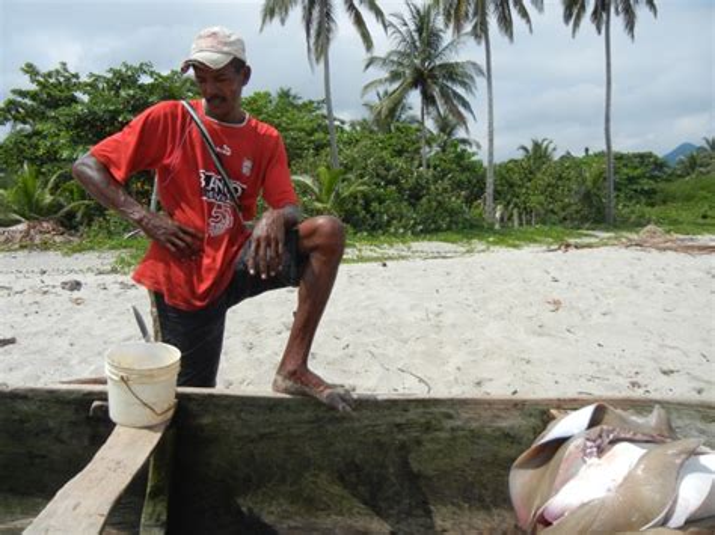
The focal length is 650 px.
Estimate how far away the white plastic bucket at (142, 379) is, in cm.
220.9
